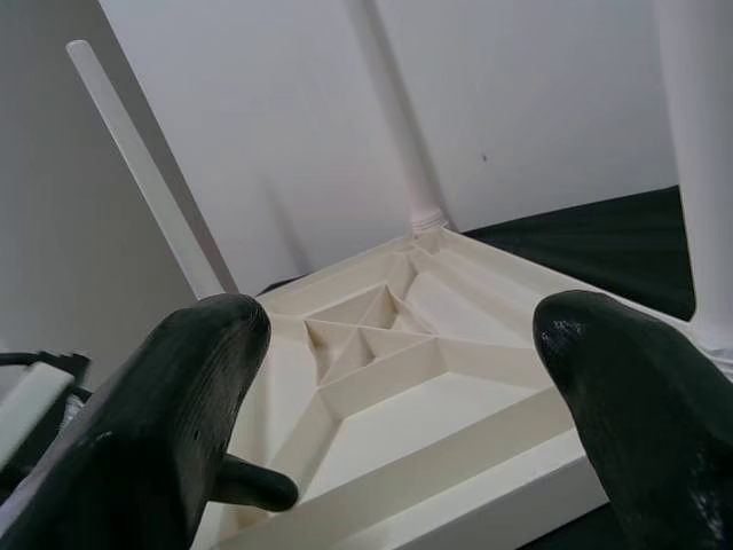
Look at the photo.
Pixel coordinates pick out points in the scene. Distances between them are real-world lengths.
How far from the spot at (357, 356) is the spot at (678, 36)? No need to be exact.
=> The spot at (357, 356) lies at a distance from the spot at (678, 36) of about 31cm.
Estimate how far from the lens the spot at (474, 319) is. No need to be exact.
=> From the viewpoint of this photo, the spot at (474, 319) is 41cm away.
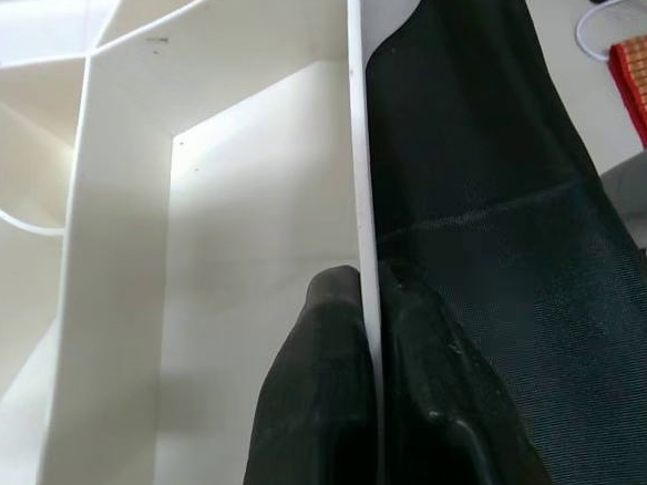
How far from the spot at (581, 312) is the spot at (275, 203)? No need to be exact.
=> The spot at (581, 312) lies at a distance from the spot at (275, 203) of about 9cm.
Estimate how far from the lens the spot at (211, 341) is. No need to be exact.
=> From the viewpoint of this photo, the spot at (211, 341) is 14cm away.
